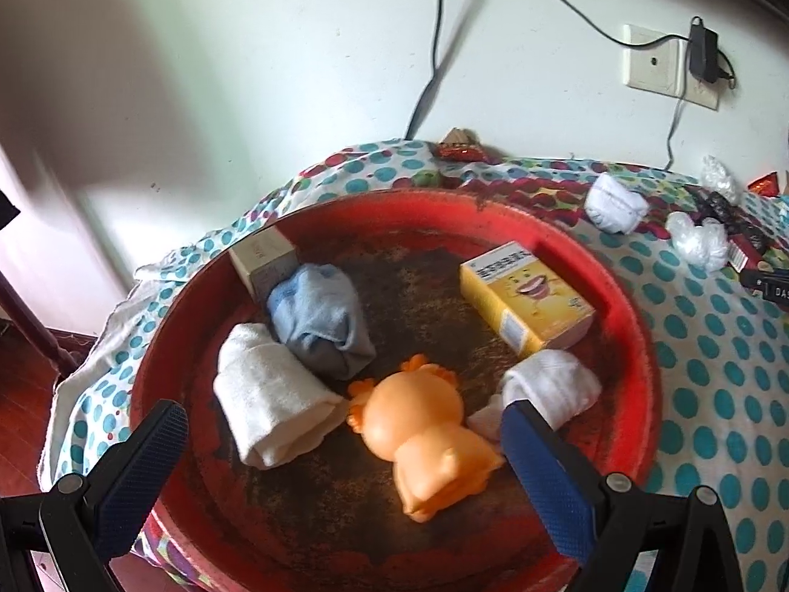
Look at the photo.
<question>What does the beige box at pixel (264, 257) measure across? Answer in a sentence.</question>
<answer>Edge to edge, the beige box at pixel (264, 257) spans 4.5 cm.</answer>
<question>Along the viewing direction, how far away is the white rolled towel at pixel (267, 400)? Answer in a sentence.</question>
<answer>Measured from the camera, the white rolled towel at pixel (267, 400) is 17.6 cm away.</answer>
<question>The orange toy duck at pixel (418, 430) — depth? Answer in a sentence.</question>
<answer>Looking through the camera, the orange toy duck at pixel (418, 430) is about 16.0 cm away.</answer>
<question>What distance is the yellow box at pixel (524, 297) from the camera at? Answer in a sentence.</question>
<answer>In camera coordinates, the yellow box at pixel (524, 297) has a depth of 21.8 cm.</answer>
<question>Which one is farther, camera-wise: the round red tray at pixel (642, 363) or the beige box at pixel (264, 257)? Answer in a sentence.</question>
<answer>Checking the round red tray at pixel (642, 363) against the beige box at pixel (264, 257), the farther from the camera turns out to be the beige box.</answer>
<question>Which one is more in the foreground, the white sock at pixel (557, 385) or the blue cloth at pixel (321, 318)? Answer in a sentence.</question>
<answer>The nearer to the camera, of the white sock at pixel (557, 385) and the blue cloth at pixel (321, 318), is the white sock.</answer>
